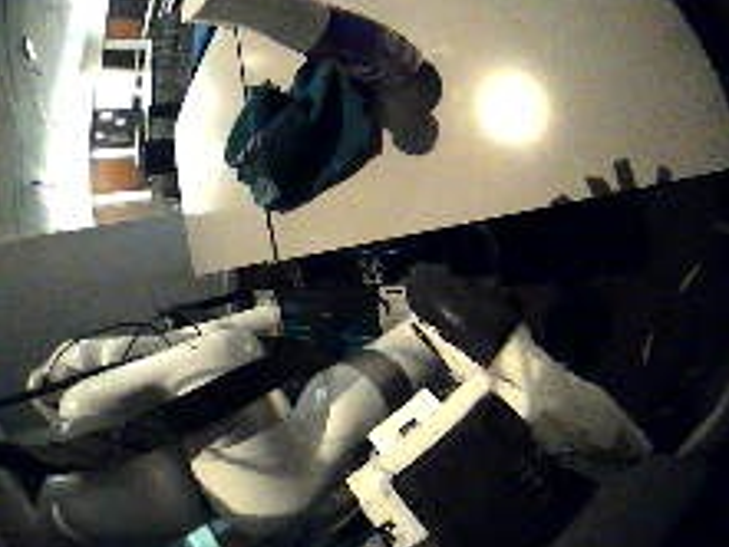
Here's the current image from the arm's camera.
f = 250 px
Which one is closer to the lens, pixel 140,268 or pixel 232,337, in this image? pixel 232,337
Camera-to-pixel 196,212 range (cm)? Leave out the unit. 86.0
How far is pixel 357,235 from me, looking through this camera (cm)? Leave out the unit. 37.3
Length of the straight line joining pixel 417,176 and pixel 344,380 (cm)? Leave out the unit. 24.3
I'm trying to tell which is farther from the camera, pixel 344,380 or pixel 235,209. pixel 235,209
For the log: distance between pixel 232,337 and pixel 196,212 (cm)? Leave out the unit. 93.4
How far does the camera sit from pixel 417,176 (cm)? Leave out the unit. 29.5
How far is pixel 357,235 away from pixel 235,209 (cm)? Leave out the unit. 42.6
